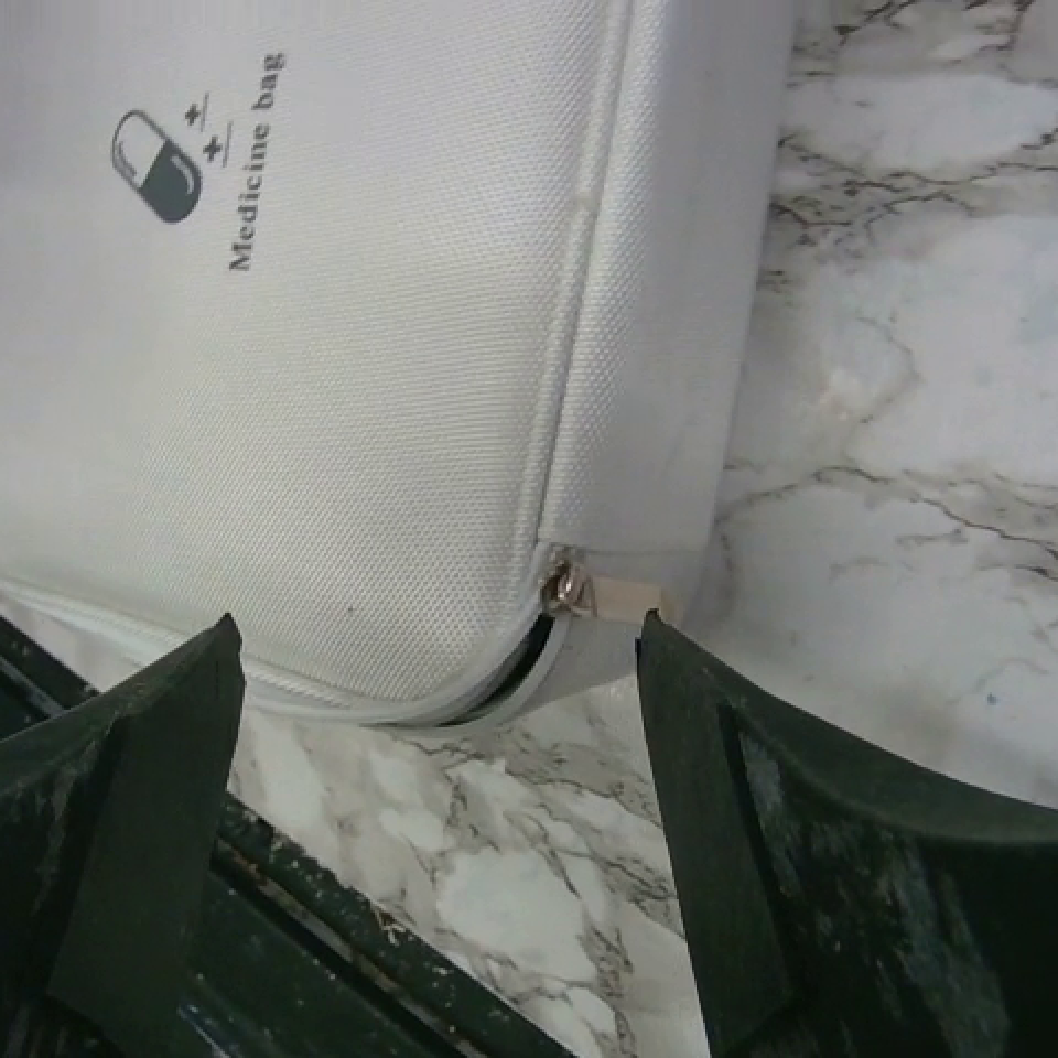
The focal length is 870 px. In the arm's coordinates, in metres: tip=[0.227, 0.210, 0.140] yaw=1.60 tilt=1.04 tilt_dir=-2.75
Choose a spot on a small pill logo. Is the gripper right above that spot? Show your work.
Small pill logo: at (166, 177)
Spot straight below the gripper: (533, 637)
Offset right in the image ≈ -0.095 m
Offset up in the image ≈ 0.116 m
Image right, in the arm's axes = (cos(yaw), sin(yaw)) = (cos(1.60), sin(1.60)) = (-0.029, 1.000)
Image up, in the arm's axes = (-sin(yaw), cos(yaw)) = (-1.000, -0.029)
Move = offset right * image right + offset up * image up = -0.095 * (-0.029, 1.000) + 0.116 * (-1.000, -0.029) = (-0.113, -0.098) m
New position = tip + move = (0.227, 0.210) + (-0.113, -0.098) = (0.114, 0.112) m
Length of the move = sqrt((-0.113)^2 + (-0.098)^2) = 0.150 m
Lined up (within 0.02 m)? 0.150 >= 0.02, so no
